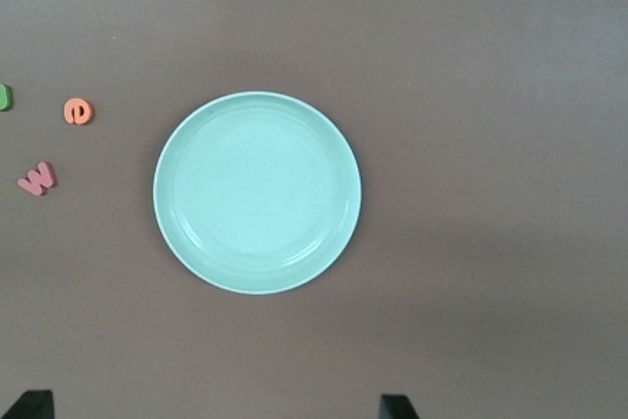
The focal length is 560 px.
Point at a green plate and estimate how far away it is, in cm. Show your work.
Location: (256, 193)
Edges: (153, 193), (361, 193)
Size in pixels = 361 - 153 = 208 px
Physical size ≈ 19.9 cm
Distance = focal length * physical size / size in pixels = 560 * 19.9 / 208 = 53.6 cm
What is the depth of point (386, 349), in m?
0.59
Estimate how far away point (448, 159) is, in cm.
54.4
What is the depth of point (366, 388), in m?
0.60
